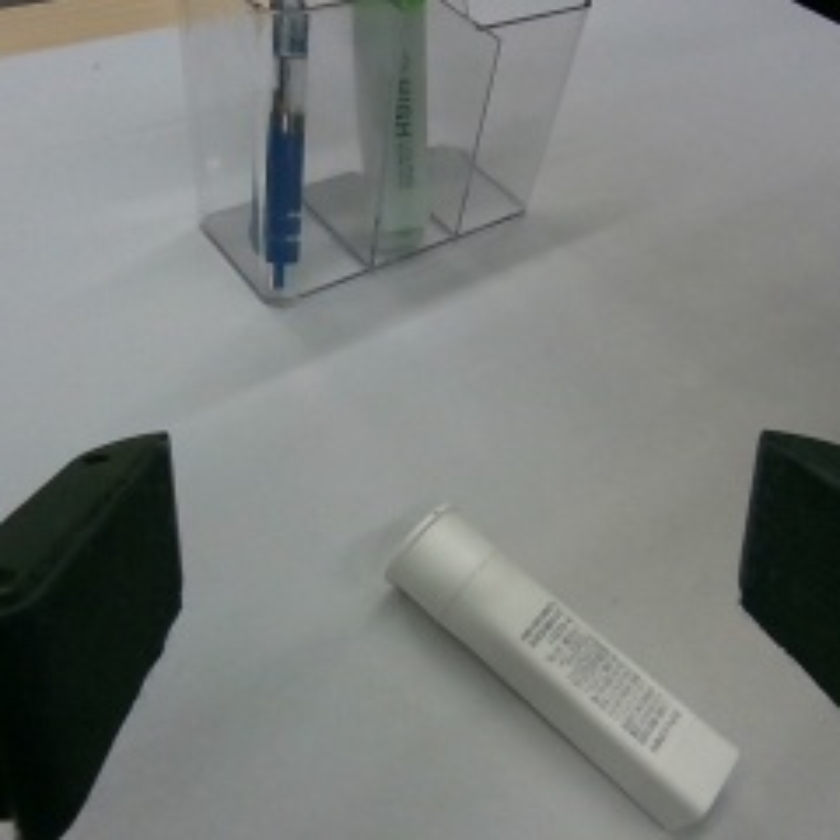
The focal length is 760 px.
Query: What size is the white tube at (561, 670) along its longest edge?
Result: 8.8 centimeters
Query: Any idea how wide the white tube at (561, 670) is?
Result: 2.3 centimeters
